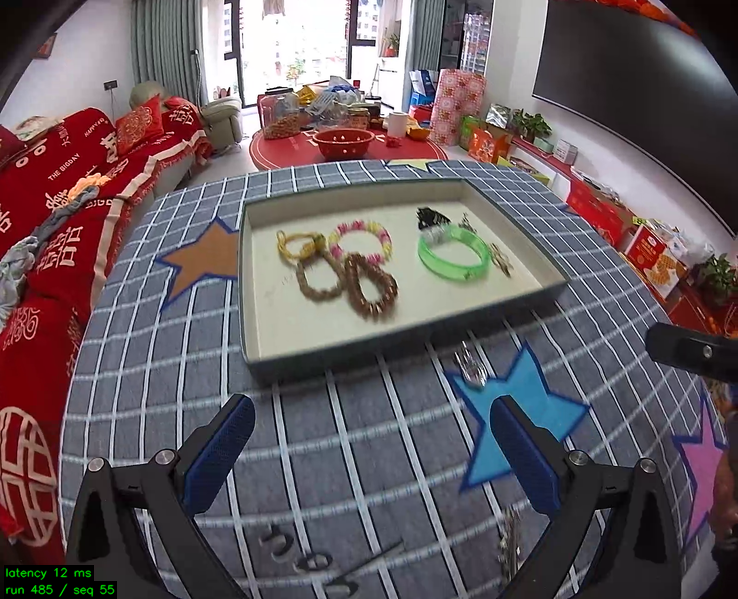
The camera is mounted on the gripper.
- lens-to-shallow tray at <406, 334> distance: 189mm
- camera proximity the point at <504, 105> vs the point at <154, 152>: the point at <154, 152>
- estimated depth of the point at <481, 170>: 471mm
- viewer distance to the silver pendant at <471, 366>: 205mm
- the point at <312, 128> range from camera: 1005mm
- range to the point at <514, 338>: 223mm
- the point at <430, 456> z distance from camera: 162mm
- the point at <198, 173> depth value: 1740mm
